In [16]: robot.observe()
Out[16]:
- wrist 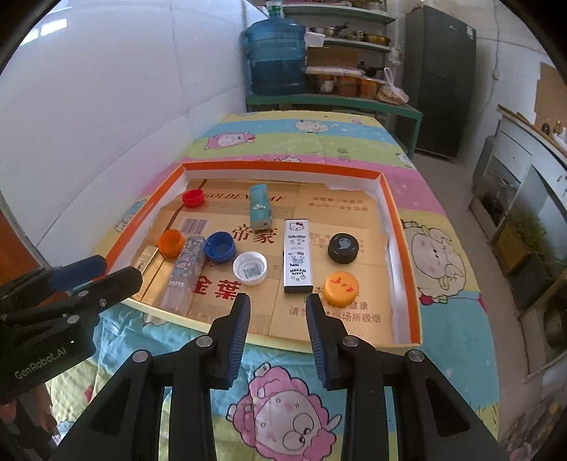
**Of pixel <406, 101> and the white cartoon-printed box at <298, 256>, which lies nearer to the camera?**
the white cartoon-printed box at <298, 256>

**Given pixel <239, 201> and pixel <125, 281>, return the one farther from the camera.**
pixel <239, 201>

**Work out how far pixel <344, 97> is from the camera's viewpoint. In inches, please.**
approximately 30.6 inches

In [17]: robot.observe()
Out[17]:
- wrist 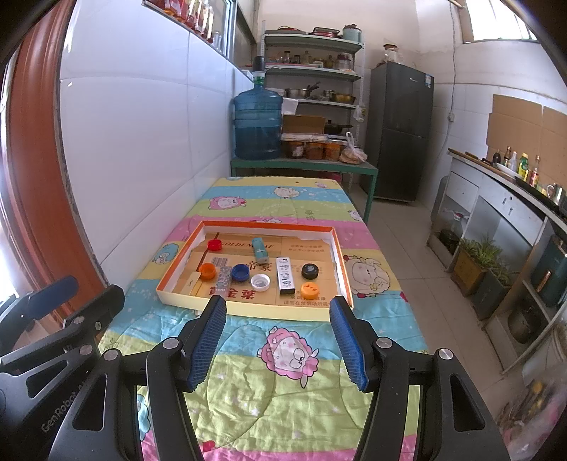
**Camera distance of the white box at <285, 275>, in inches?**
approximately 14.3 inches

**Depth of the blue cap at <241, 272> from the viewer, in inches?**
approximately 14.7 inches

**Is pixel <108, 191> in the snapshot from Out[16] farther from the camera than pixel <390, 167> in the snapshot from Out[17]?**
no

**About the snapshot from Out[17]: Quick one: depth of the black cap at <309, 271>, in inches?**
approximately 14.8 inches

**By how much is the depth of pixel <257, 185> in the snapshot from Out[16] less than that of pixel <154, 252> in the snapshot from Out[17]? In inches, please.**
6.2 inches

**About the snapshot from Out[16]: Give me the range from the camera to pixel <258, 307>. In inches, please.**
approximately 7.0 inches

